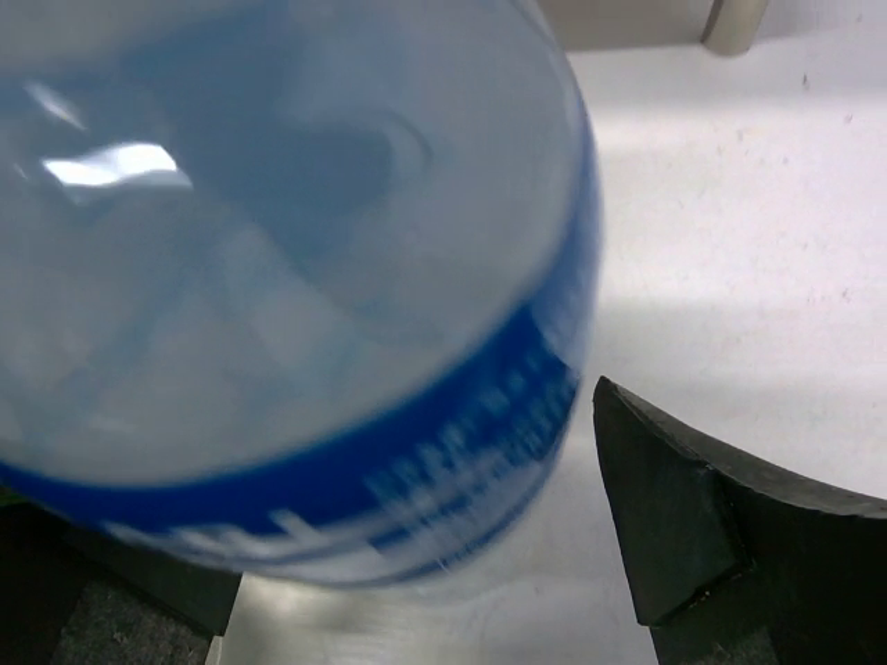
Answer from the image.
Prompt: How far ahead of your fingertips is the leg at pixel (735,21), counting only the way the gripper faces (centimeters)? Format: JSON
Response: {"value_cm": 20.9}

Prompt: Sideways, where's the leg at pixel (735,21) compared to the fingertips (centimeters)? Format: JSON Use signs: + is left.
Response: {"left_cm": -14.3}

